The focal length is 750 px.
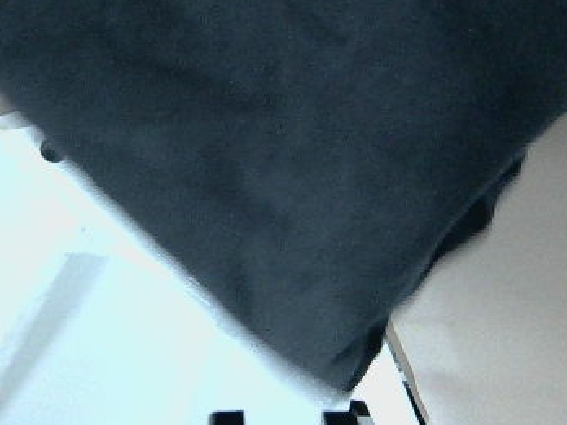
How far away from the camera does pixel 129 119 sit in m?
0.226

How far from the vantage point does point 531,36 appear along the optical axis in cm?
19.3

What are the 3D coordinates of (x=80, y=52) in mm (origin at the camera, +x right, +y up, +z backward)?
(-60, 47, -219)

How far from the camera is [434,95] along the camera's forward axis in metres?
0.199

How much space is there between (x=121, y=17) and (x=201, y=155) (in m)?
0.047

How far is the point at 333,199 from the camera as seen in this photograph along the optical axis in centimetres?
22.4

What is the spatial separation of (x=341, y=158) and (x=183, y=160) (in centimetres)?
4.9

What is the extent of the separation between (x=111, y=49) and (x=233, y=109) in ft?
0.131

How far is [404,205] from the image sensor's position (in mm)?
223

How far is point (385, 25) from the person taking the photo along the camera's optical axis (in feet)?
0.630

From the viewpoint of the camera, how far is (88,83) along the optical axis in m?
0.222

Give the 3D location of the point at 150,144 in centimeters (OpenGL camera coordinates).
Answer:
(-4.1, 2.1, -22.8)

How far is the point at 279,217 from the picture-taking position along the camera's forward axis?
0.234m

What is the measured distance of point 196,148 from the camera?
226mm

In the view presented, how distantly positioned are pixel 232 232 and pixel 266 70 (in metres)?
0.056

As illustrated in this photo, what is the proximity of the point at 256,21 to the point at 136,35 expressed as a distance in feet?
0.118

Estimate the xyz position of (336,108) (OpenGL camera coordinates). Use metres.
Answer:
(0.015, 0.029, -0.210)
